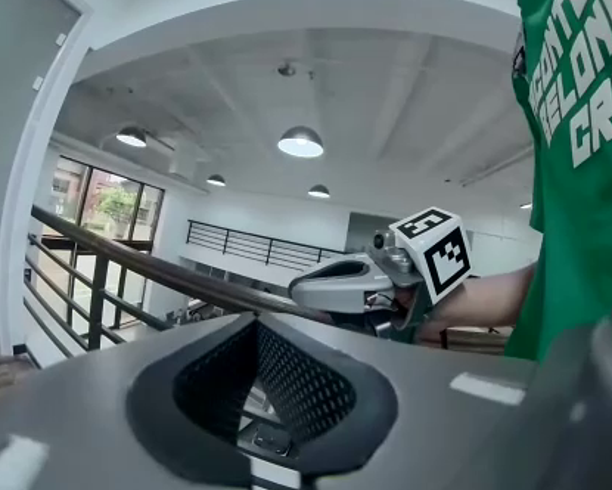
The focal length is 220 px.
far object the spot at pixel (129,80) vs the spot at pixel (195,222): spot at pixel (195,222)
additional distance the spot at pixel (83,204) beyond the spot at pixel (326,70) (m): 0.7
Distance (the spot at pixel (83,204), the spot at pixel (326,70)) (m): 5.6
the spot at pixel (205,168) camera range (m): 6.0
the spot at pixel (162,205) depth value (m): 5.8
